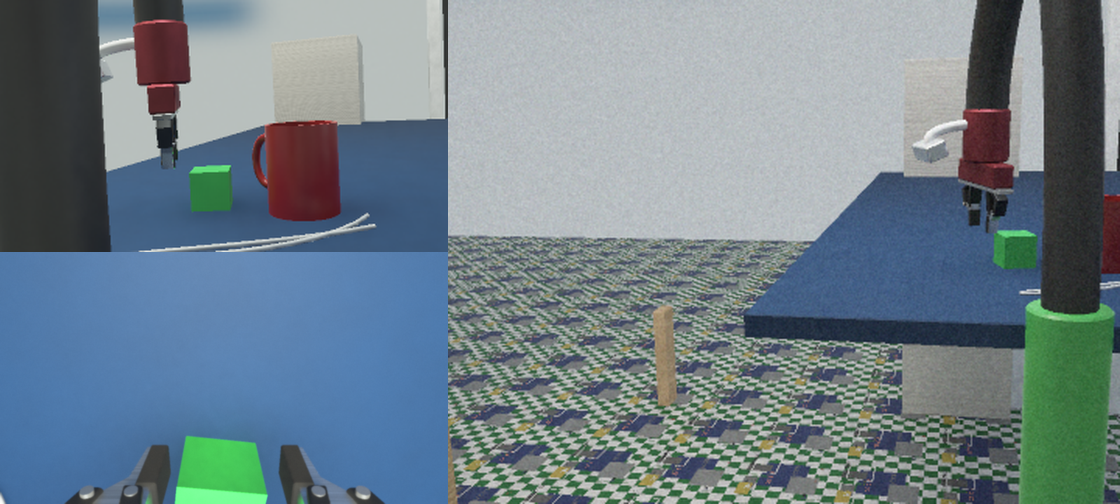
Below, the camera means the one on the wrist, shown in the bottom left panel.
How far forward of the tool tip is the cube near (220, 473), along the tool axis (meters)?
0.022 meters more.
